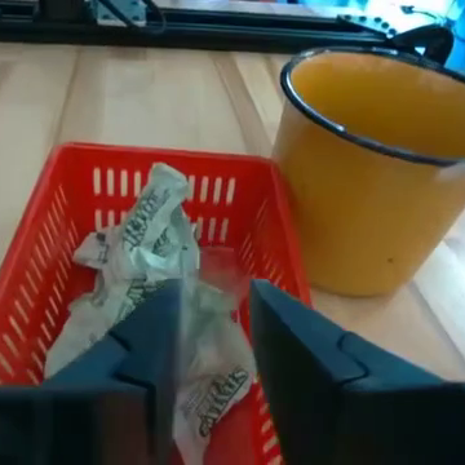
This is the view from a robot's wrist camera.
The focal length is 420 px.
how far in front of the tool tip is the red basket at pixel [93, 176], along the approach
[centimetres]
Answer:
About 11.2 centimetres.
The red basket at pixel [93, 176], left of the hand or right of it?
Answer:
Left.
